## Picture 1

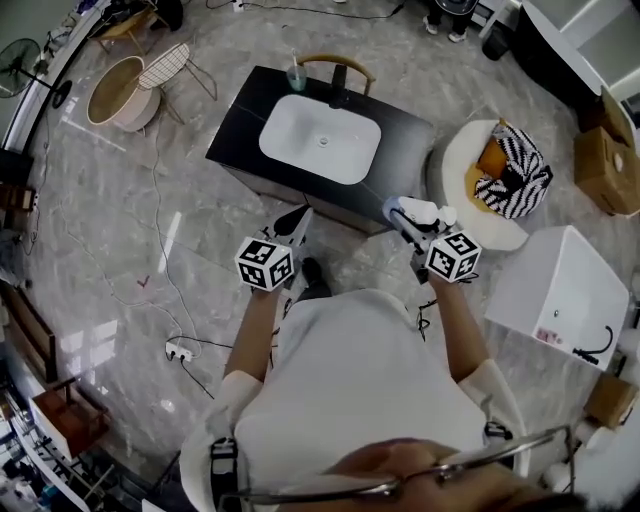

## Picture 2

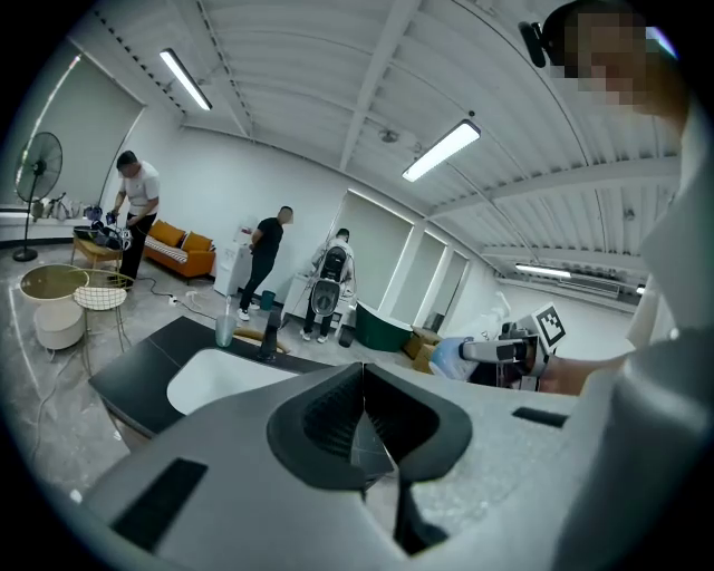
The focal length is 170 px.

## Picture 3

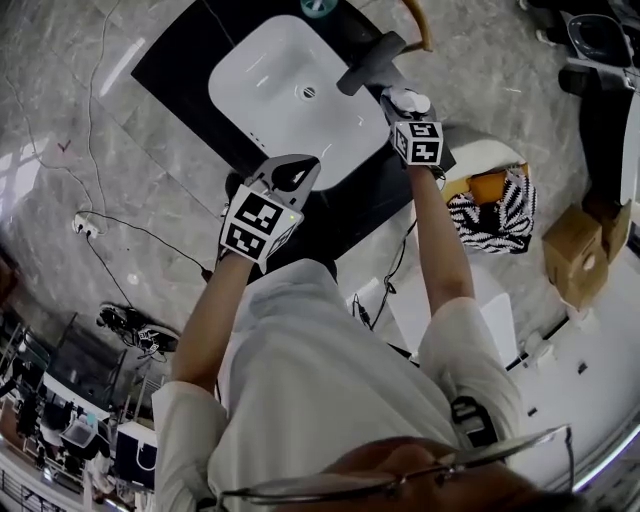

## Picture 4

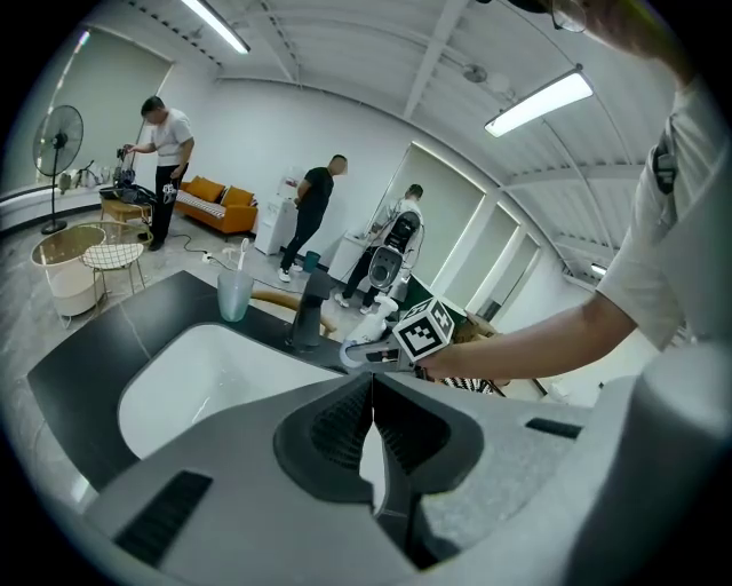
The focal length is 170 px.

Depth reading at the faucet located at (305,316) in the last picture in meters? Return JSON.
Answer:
{"answer_m": 0.31}
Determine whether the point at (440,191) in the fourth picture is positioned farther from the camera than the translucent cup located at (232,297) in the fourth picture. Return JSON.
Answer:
{"answer": true}
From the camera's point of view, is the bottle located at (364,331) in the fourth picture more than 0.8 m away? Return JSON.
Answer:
{"answer": false}
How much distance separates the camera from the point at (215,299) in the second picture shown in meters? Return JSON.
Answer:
{"answer_m": 2.01}
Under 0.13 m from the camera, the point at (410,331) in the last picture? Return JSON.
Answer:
{"answer": false}
